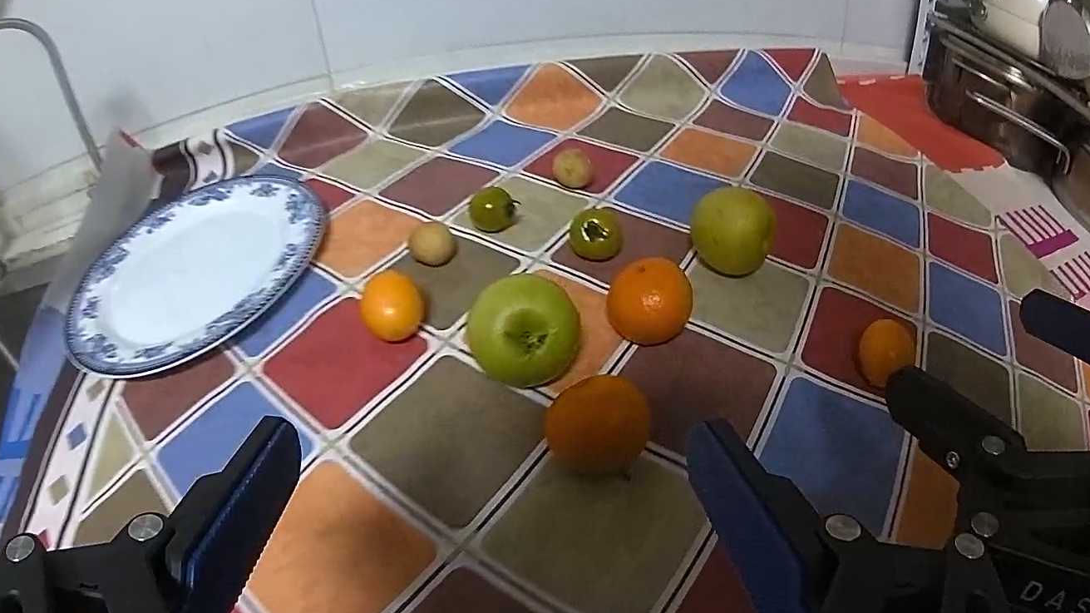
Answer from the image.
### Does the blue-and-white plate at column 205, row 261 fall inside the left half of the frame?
Yes

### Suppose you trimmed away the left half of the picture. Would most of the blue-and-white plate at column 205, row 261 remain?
No

